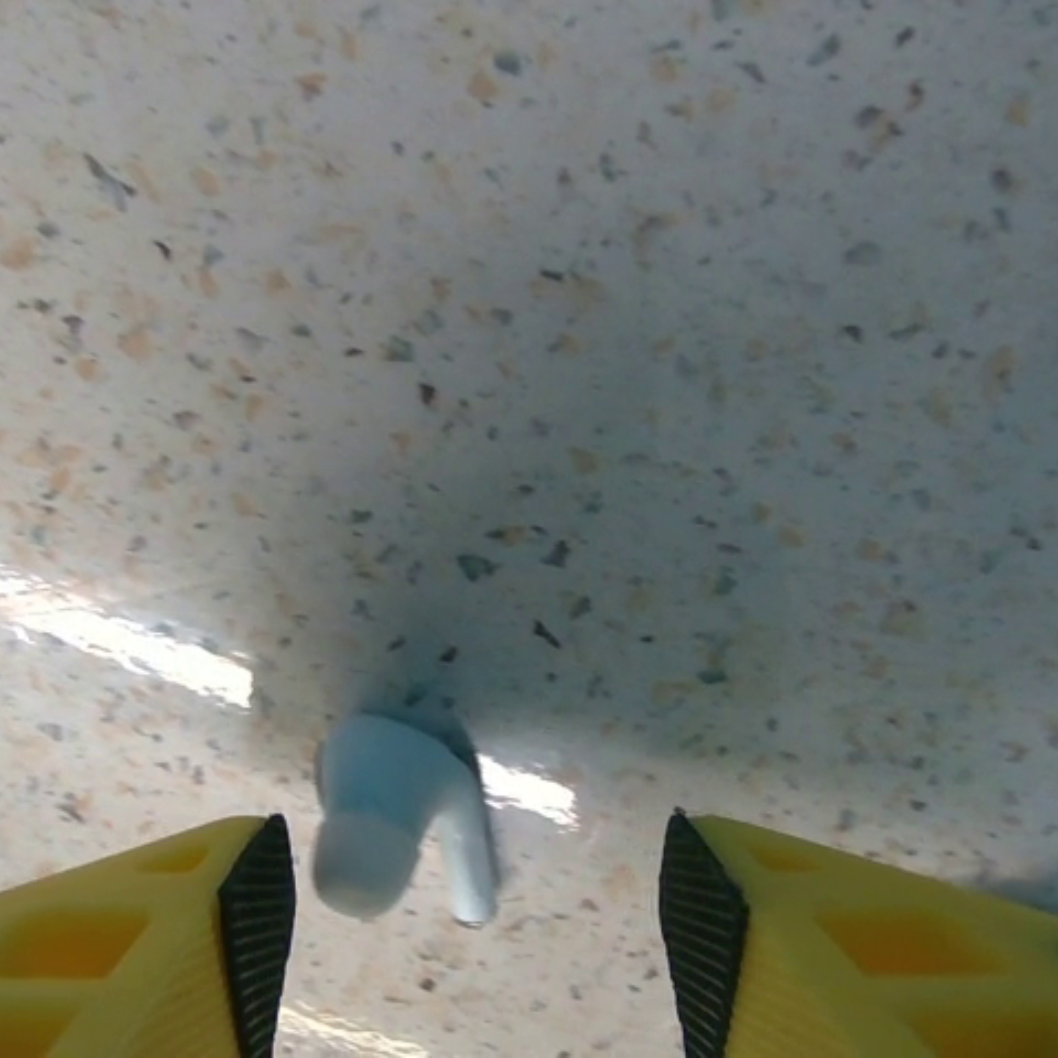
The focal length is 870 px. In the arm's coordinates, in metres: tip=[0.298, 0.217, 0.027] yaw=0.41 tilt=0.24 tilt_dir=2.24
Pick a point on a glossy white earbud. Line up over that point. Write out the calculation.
Glossy white earbud: pixel (395, 814)
Where the gripper would land: (481, 785)
Gap right in the image ≈ -0.009 m
Gap up in the image ≈ 0.004 m
Image right, in the arm's axes = (cos(yaw), sin(yaw)) = (cos(0.41), sin(0.41)) = (0.917, 0.399)
Image up, in the arm's axes = (-sin(yaw), cos(yaw)) = (-0.399, 0.917)
Move = gap right · image right + gap up · image up = -0.009 · (0.917, 0.399) + 0.004 · (-0.399, 0.917) = (-0.010, 0.000) m
New position = tip + move = (0.298, 0.217) + (-0.010, 0.000) = (0.288, 0.217) m
Length of the move = √((-0.010)² + 0.000²) = 0.010 m
Lined up before the move (within 0.02 m)? 0.010 < 0.02, so yes
